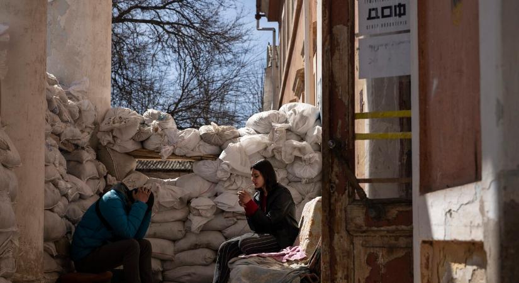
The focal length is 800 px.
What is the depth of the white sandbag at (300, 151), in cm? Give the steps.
Edge pixels: (281, 152), (315, 152)
Real span ≈ 32.4 cm
Apparent span = 315 - 281 = 34 px
Depth = focal length × real span / apparent span = 800 × 32.4 / 34 = 762.4 cm
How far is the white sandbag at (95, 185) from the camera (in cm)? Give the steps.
Edge pixels: (85, 182), (105, 182)
Real span ≈ 19.5 cm
Apparent span = 105 - 85 = 20 px
Depth = focal length × real span / apparent span = 800 × 19.5 / 20 = 780.0 cm
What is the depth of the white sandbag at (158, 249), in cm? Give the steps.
Edge pixels: (146, 238), (172, 258)
Real span ≈ 33.3 cm
Apparent span = √((172 - 146)² + (258 - 238)²) = 33 px
Depth = focal length × real span / apparent span = 800 × 33.3 / 33 = 807.3 cm
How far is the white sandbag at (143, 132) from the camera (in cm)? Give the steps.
Edge pixels: (148, 125), (137, 141)
Real span ≈ 20.3 cm
Apparent span = √((148 - 137)² + (141 - 125)²) = 19 px
Depth = focal length × real span / apparent span = 800 × 20.3 / 19 = 854.7 cm
